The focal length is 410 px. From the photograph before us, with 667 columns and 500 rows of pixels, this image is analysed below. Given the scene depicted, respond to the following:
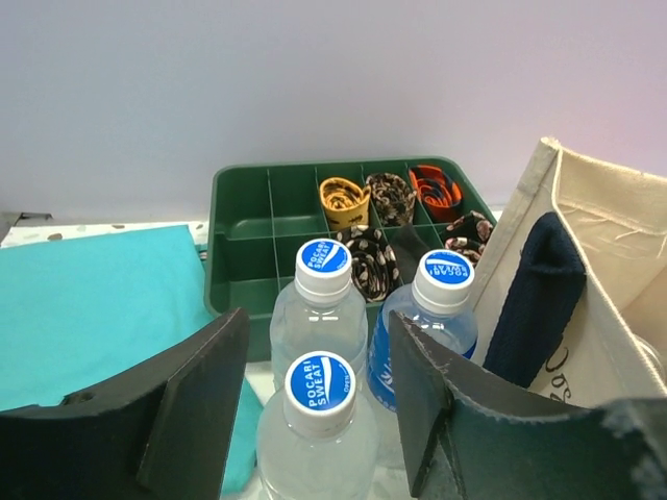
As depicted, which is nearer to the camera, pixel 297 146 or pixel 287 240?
pixel 287 240

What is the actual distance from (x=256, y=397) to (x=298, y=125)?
1.035 ft

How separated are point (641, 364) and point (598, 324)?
0.03 meters

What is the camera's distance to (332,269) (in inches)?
8.26

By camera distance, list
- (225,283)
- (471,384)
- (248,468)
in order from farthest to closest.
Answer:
(225,283) → (248,468) → (471,384)

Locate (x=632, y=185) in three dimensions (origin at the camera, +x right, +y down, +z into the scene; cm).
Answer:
(15.0, -3.5, 20.6)

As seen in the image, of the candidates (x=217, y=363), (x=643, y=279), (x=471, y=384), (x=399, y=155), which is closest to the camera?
(x=471, y=384)

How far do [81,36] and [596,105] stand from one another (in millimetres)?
610

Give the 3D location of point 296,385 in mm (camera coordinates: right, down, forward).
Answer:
(-17, 53, 162)

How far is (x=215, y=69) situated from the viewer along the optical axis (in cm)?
43.9

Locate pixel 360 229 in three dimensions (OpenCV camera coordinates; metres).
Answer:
(0.021, -0.026, 0.440)

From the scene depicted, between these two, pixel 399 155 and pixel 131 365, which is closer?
pixel 131 365

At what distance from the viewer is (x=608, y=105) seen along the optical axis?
0.53 metres

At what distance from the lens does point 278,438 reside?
0.597 ft

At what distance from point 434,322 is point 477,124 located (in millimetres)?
386

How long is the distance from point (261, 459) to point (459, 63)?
45.6 cm

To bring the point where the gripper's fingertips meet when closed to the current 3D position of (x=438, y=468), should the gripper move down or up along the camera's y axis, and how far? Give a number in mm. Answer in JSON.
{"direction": "down", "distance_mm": 19}

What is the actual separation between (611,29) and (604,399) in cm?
48.4

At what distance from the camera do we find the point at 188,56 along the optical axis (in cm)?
42.8

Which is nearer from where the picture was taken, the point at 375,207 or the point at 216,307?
the point at 216,307

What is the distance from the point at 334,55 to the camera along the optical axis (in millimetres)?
445

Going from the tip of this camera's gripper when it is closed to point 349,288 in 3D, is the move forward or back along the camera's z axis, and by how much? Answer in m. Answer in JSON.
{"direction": "forward", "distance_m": 0.076}

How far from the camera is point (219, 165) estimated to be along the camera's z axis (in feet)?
1.71

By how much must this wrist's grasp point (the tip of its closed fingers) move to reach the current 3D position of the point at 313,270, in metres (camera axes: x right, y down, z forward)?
(-0.006, -0.016, 0.060)

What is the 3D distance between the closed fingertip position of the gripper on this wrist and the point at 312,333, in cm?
8.7

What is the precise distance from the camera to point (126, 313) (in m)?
0.40

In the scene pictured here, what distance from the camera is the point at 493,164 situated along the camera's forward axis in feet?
1.88
